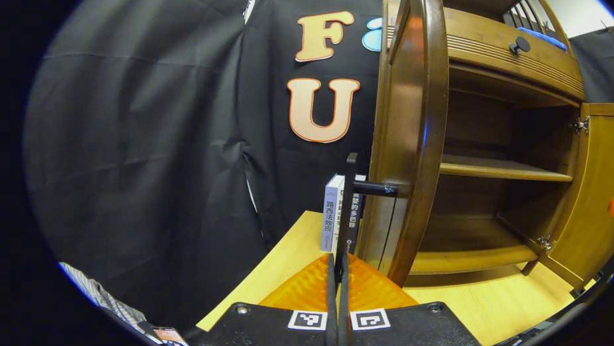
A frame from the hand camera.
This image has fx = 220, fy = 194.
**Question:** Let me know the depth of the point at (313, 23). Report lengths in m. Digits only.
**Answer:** 0.358

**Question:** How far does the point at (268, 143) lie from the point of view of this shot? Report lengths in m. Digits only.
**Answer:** 0.478

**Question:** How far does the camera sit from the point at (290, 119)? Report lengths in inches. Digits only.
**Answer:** 17.4

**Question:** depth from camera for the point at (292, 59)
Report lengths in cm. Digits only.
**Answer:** 40.4

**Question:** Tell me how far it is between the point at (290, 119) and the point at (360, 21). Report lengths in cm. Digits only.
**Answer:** 28.9

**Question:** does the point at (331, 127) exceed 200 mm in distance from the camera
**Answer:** Yes

